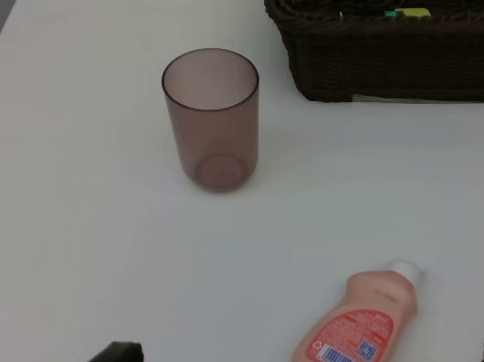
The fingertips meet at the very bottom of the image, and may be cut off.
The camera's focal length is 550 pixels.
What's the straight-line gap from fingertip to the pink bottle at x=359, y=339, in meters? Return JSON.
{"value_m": 0.245}
